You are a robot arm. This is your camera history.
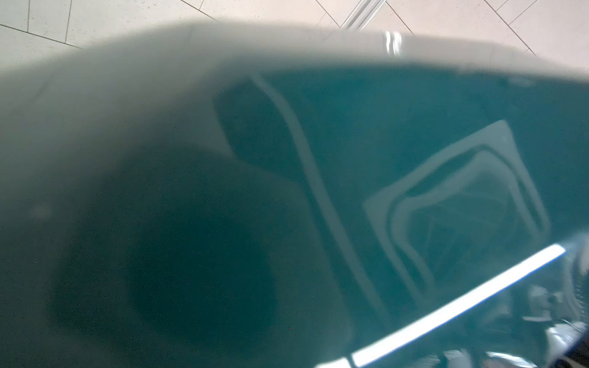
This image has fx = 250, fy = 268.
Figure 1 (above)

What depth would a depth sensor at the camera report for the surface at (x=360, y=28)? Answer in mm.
675 millimeters

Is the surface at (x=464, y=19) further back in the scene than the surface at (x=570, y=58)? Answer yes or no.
yes

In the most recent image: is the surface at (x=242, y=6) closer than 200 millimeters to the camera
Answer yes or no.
no

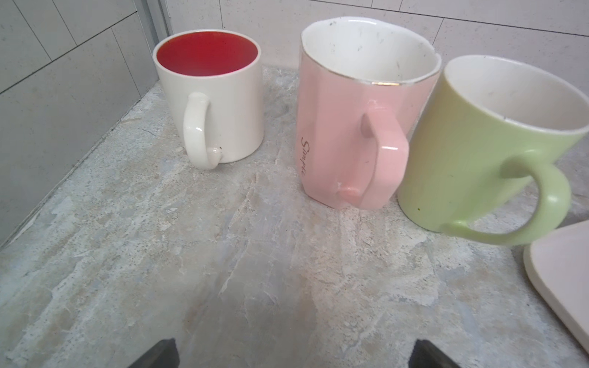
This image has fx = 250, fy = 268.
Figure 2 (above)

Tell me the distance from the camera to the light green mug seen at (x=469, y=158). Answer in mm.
147 millimeters

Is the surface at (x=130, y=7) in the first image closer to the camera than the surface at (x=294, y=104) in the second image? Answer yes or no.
no

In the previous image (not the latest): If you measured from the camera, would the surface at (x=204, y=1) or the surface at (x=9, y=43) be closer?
the surface at (x=9, y=43)

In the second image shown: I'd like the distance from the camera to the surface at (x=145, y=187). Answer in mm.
222 millimeters

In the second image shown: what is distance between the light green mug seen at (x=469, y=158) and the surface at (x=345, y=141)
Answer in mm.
73 millimeters

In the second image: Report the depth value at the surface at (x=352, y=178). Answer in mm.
172 millimeters

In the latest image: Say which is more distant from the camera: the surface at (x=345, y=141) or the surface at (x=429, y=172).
the surface at (x=429, y=172)

